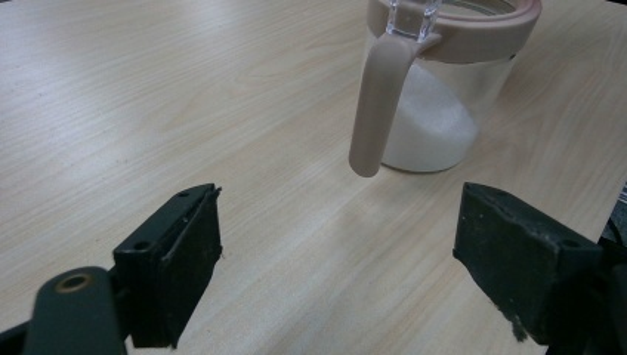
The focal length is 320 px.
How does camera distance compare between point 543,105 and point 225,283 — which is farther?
point 543,105

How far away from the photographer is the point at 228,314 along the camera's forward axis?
0.144 m

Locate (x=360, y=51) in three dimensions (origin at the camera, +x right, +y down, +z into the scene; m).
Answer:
(0.045, -0.123, 0.311)

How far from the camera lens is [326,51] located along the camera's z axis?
309 mm

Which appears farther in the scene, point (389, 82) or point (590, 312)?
point (389, 82)

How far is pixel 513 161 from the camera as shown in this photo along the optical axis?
0.700 feet

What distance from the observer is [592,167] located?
21.1cm

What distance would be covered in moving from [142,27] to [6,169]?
206 mm

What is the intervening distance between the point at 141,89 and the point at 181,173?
0.108 m

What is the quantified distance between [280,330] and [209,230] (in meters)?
0.073

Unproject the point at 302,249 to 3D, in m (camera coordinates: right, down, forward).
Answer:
(-0.006, 0.037, 0.167)

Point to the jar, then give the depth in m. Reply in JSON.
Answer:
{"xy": [444, 82], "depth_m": 0.157}

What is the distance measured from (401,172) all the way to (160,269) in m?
0.165

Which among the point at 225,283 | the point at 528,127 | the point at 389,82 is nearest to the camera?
the point at 389,82

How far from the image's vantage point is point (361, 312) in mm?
146

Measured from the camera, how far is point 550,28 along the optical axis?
14.00 inches

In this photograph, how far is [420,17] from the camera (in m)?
0.126

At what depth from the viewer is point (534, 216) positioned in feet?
0.249
